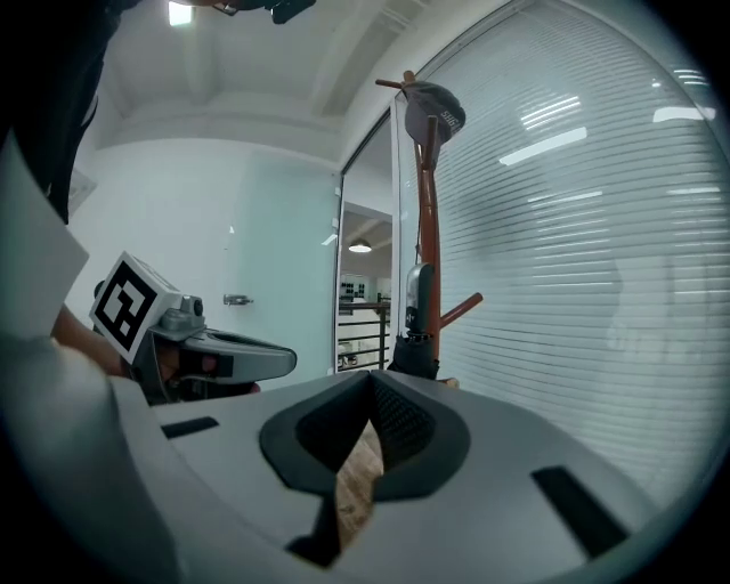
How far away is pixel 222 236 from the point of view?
42.61 inches

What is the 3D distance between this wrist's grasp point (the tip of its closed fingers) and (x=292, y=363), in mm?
70

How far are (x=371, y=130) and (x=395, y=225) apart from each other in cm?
100.1

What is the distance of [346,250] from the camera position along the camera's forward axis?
3757 mm

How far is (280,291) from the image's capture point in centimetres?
131.2

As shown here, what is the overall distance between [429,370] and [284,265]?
4.575 ft

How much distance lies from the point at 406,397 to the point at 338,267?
5.147 ft

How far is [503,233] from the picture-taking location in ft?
1.23

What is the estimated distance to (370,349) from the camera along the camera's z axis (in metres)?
2.20

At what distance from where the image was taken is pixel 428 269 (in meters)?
0.23

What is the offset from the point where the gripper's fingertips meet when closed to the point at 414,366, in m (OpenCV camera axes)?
(0.069, 0.053, 0.110)

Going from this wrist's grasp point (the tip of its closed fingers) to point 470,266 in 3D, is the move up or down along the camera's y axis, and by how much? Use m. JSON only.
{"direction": "up", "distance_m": 0.118}

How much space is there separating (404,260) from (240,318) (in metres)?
1.28

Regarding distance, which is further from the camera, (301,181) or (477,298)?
(301,181)

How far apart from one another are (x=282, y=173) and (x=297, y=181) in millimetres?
159

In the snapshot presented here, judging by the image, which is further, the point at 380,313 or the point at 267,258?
the point at 380,313

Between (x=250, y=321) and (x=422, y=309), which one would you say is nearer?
(x=422, y=309)

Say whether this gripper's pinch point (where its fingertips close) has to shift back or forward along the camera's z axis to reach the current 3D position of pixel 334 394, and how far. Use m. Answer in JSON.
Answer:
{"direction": "back", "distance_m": 0.035}

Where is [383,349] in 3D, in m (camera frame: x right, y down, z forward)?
(0.200, 0.815, 2.210)

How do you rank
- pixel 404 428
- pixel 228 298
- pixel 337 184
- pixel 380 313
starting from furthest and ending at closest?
pixel 380 313 → pixel 337 184 → pixel 228 298 → pixel 404 428

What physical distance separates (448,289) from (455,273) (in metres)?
0.06

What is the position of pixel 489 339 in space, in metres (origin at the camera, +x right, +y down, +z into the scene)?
(0.327, 0.138, 0.400)

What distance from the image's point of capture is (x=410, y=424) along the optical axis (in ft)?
0.20

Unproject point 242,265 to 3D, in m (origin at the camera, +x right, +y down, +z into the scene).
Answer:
(-0.987, -0.182, 1.163)

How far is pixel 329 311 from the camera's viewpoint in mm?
1537

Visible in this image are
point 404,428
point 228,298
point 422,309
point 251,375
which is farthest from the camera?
point 228,298

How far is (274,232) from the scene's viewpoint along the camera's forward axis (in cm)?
128.7
